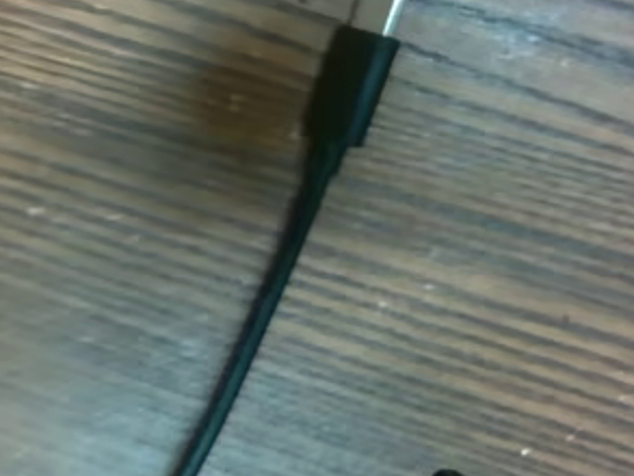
Query: How far back from the lens is the spot at pixel (83, 349) in centimetres? Just the number.
Result: 14.6
Query: How far does the camera sit from the spot at pixel (507, 239) in centimetres? Just the number.
Result: 14.1
Query: Estimate how far from the lens the spot at pixel (526, 11) is. Measure in centimetres. Just the number.
Result: 13.2
Query: Q: distance between the spot at pixel (526, 11) and the spot at pixel (425, 412) in centimetres? Just the number.
Result: 7.9
Query: What's the straight distance from the spot at pixel (83, 349) over to the spot at pixel (332, 94) in centimetres? Just the number.
Result: 7.5
Query: is the spot at pixel (425, 412) closer than 20 cm to the camera
Result: Yes.
Query: Any idea how far the spot at pixel (386, 215) is from the spot at pixel (507, 239) in centimetres? Just the number.
Result: 2.3
Query: Quick one: depth of the spot at pixel (332, 94) in centimetres? Just the number.
Result: 13.3
